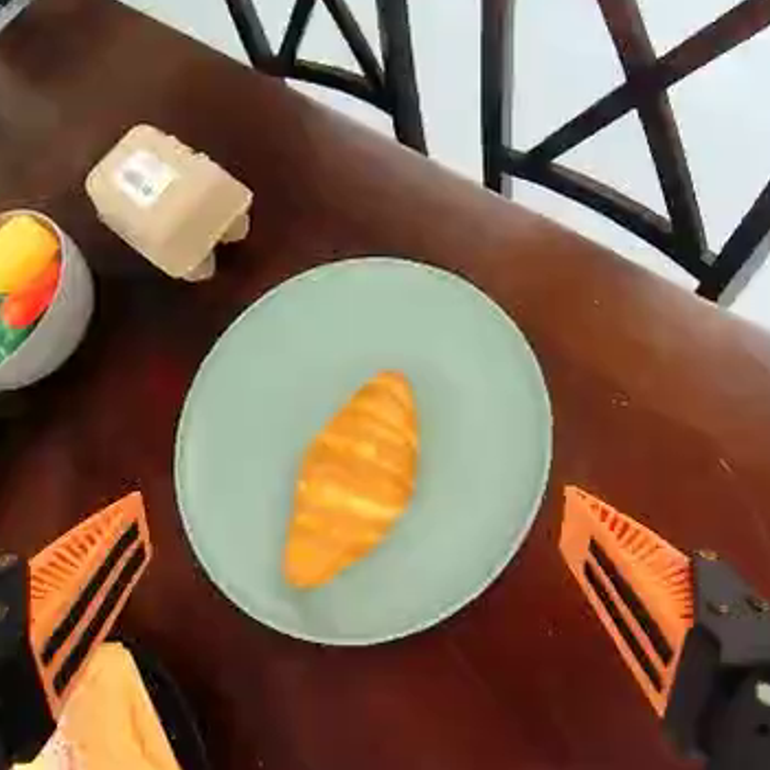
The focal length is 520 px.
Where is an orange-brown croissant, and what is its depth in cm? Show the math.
Position in the image: (352, 481)
Opposite edges: (335, 576), (378, 374)
Apparent span = √((378 − 335)² + (576 − 374)²) = 207 px
True span ≈ 12.6 cm
Distance from the camera = focal length × true span ÷ apparent span = 520 × 12.6 ÷ 207 = 31.7 cm
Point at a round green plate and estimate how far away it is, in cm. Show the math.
Position in the image: (483, 358)
Opposite edges: (363, 257), (363, 646)
Apparent span = 646 − 257 = 389 px
True span ≈ 26.0 cm
Distance from the camera = focal length × true span ÷ apparent span = 520 × 26.0 ÷ 389 = 34.8 cm
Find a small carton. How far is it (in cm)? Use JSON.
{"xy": [165, 202], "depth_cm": 40.6}
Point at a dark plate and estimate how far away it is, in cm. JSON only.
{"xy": [183, 707], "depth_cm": 31.3}
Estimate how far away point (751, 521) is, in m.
0.28
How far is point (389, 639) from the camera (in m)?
0.29
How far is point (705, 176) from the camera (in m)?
1.12
